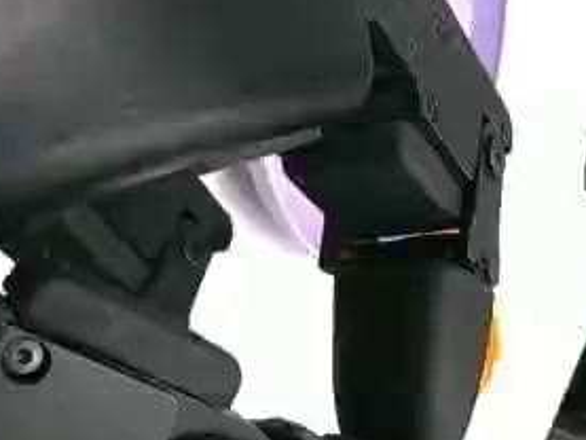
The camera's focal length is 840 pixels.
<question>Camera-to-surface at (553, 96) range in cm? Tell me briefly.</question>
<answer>58.3 cm.</answer>
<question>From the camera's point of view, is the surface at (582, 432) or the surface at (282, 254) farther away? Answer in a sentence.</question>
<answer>That would be the surface at (582, 432).</answer>
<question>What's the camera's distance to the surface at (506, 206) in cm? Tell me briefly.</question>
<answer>Somewhere near 55.0 cm.</answer>
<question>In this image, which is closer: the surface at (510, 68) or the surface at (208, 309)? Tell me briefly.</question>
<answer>Closer: the surface at (208, 309)</answer>
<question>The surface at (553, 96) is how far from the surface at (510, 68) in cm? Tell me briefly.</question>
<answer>Close to 8.9 cm.</answer>
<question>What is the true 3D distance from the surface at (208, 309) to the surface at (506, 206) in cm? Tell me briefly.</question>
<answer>29.8 cm or so.</answer>
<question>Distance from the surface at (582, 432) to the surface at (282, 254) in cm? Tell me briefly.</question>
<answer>Looks like 267.8 cm.</answer>
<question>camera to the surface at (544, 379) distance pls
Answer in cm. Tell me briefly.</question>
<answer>Roughly 73.3 cm.</answer>
